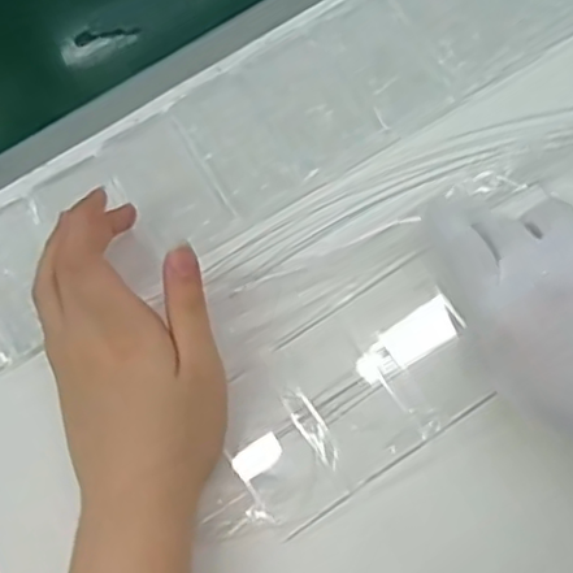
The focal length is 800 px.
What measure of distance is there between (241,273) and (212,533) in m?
0.127

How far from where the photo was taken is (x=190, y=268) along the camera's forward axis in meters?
0.368

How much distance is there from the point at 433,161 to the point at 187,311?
159 millimetres

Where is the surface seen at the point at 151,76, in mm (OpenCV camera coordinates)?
(-79, -124, 471)

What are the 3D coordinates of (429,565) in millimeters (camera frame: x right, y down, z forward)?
(70, 136, 387)

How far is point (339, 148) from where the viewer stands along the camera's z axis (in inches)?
16.96

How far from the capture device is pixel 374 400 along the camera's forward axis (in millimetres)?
386

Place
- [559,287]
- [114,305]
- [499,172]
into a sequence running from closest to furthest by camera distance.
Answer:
[559,287]
[114,305]
[499,172]

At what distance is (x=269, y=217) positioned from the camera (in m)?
0.421

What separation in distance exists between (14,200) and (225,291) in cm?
13.0

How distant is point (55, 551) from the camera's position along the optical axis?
0.375 metres

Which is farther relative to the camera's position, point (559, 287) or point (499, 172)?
point (499, 172)

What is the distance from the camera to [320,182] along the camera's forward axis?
426 millimetres

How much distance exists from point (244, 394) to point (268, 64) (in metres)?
0.190

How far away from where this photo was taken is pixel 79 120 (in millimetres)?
465

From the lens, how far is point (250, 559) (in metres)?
0.376

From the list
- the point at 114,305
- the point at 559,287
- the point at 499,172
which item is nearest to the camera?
the point at 559,287

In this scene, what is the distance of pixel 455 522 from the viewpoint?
388 millimetres

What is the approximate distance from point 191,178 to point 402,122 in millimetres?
118

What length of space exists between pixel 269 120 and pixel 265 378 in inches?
5.76

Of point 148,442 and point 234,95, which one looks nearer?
point 148,442

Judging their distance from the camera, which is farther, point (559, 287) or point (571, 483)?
point (571, 483)

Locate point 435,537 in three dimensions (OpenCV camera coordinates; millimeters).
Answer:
(73, 122, 388)
